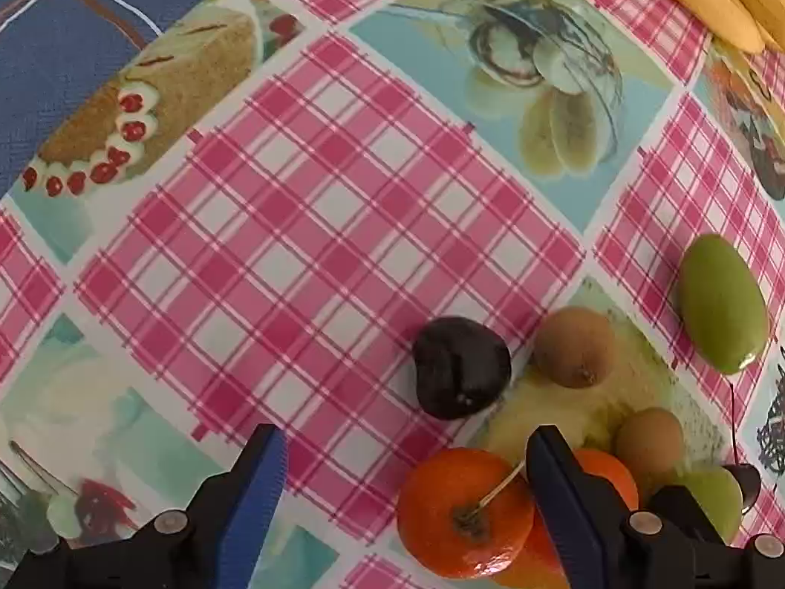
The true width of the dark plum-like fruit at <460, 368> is 0.028 metres.
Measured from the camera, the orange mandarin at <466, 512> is 0.104 metres away.
